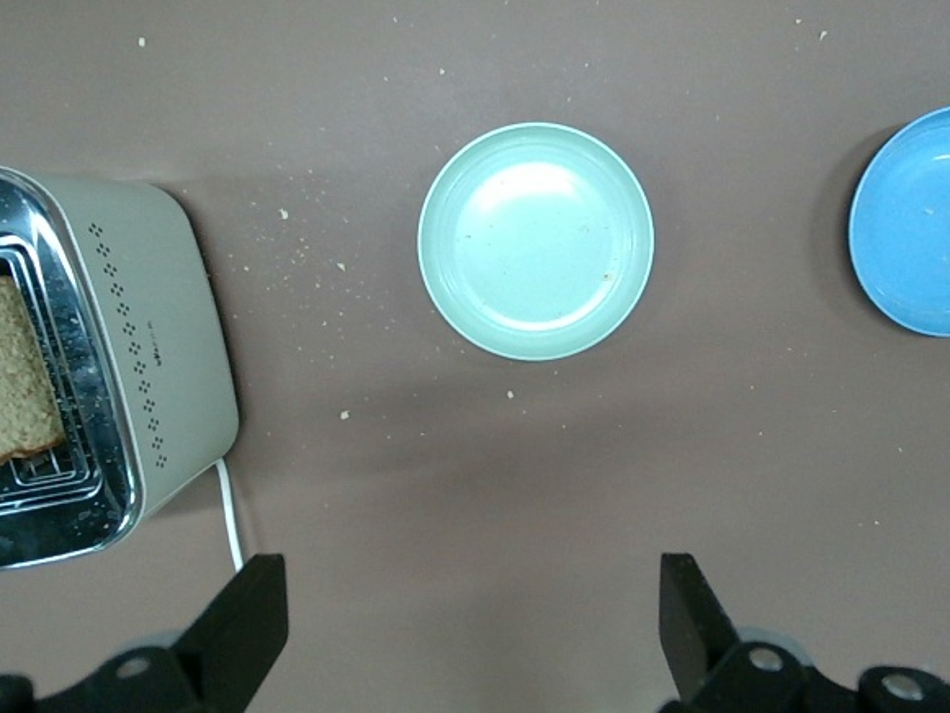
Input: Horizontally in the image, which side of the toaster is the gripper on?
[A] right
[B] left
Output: A
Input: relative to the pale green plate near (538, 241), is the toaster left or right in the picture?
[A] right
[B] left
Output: B
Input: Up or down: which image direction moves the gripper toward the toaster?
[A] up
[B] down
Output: A
